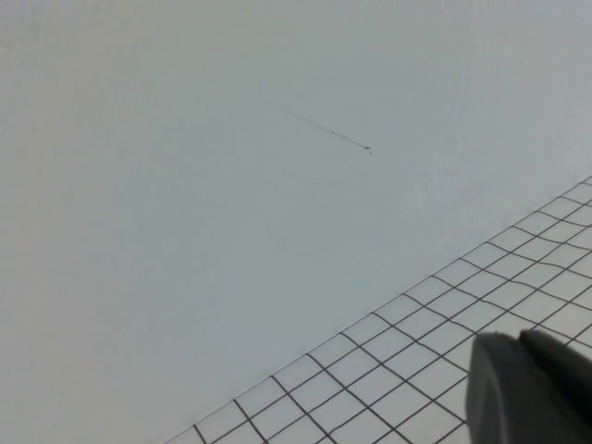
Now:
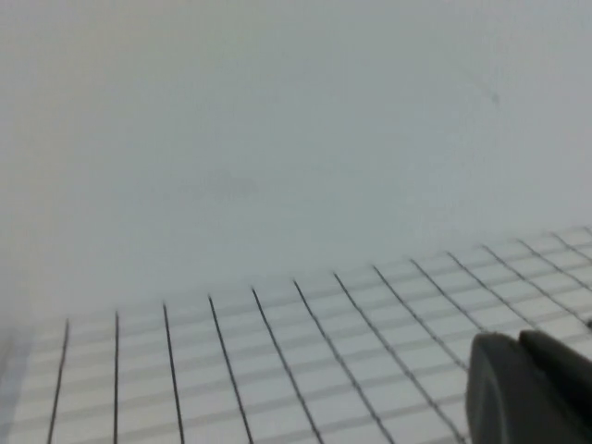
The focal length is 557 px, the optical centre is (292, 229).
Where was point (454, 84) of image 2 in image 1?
[327, 112]
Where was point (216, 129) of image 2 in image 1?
[96, 241]
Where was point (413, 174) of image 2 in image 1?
[315, 208]
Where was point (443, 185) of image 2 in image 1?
[349, 207]
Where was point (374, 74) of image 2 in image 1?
[243, 130]
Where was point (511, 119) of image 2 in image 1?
[393, 125]
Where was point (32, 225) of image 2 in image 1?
out of view
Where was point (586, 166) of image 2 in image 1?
[478, 141]
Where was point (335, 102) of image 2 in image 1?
[213, 170]
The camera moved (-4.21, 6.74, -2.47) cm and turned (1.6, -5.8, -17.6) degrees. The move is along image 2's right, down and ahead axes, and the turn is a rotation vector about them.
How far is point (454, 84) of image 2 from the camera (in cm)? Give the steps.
In image 1: (327, 112)
Lens distortion: small
Corrected for the turn = (327, 112) rotated by (-1.6, 5.8, 17.6) degrees = (415, 151)
Shift in y = 151 - 84 = 67 px
Pixels from centre = 151 - 229 = -78 px
Depth = (focal length · move down - pixels from centre · move ahead) / shift = (557 · 6.74 - (-78) · (-2.47)) / 67 = (3754.18 - 192.66) / 67 = 3561.52 / 67 = 53.2 cm
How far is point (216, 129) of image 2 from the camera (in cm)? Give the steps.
In image 1: (96, 241)
Lens distortion: small
Corrected for the turn = (96, 241) rotated by (-1.6, 5.8, 17.6) degrees = (160, 206)
Shift in y = 206 - 129 = 77 px
Pixels from centre = 206 - 229 = -23 px
Depth = (focal length · move down - pixels from centre · move ahead) / shift = (557 · 6.74 - (-23) · (-2.47)) / 77 = (3754.18 - 56.81) / 77 = 3697.37 / 77 = 48.0 cm
